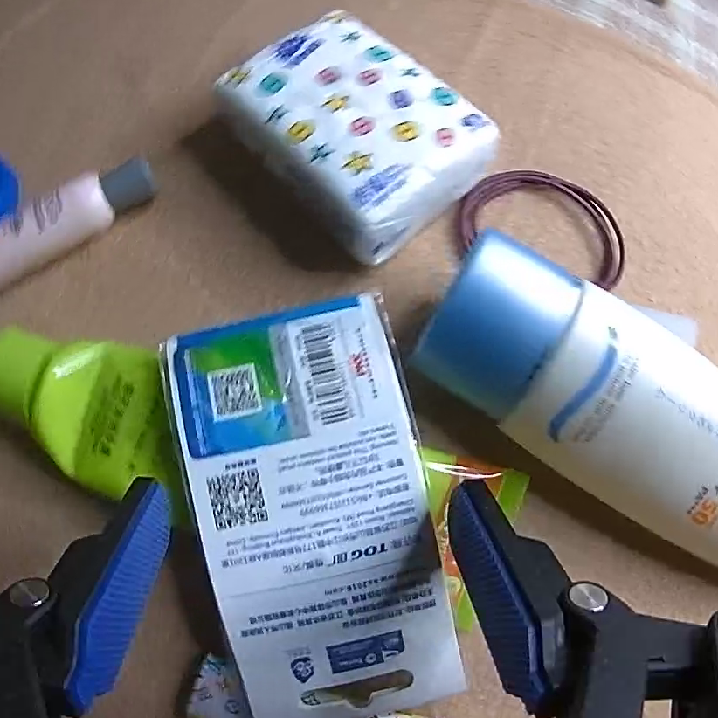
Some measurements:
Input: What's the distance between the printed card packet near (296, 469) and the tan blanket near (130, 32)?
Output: About 0.205 metres
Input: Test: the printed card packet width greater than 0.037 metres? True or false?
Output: True
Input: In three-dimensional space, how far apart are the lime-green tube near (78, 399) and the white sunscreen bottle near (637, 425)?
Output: About 0.149 metres
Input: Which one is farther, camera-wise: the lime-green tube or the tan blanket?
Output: The tan blanket
